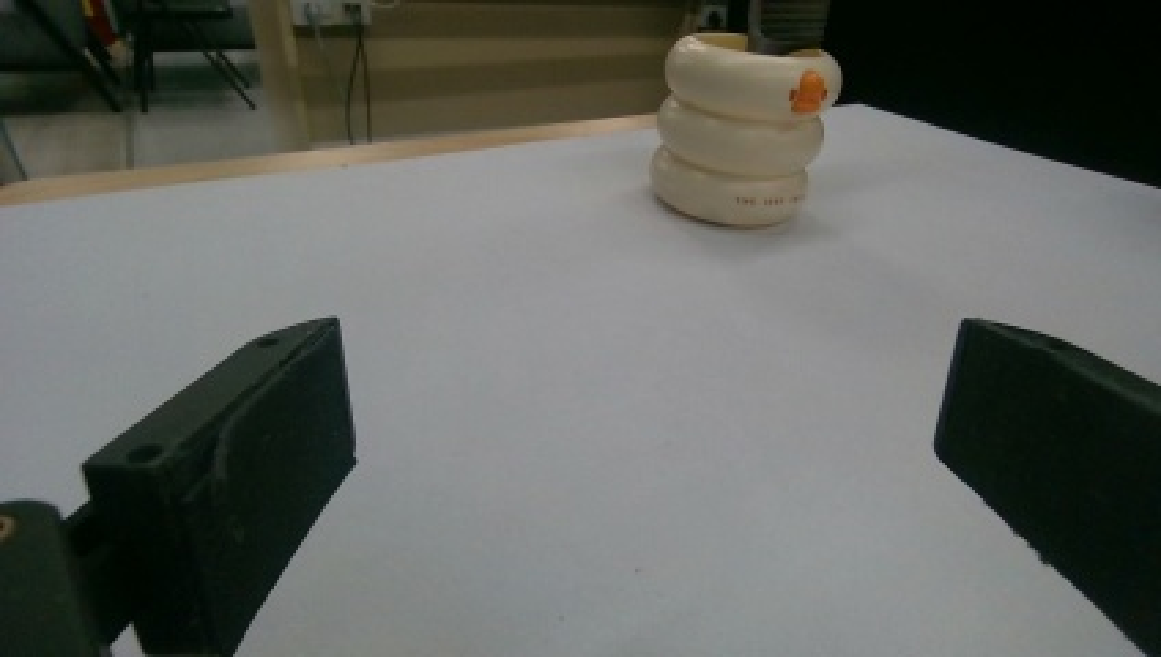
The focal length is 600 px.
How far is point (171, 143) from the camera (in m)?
2.373
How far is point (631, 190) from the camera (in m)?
0.411
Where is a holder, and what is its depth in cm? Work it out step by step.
Position in the image: (740, 130)
Endpoints: (721, 222), (757, 53)
Size in the image = sqrt((757 - 721)^2 + (222 - 53)^2) = 173 px
Actual size: about 9.4 cm
Distance from the camera = focal length * actual size / size in the image = 600 * 9.4 / 173 = 32.6 cm
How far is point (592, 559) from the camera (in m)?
0.170
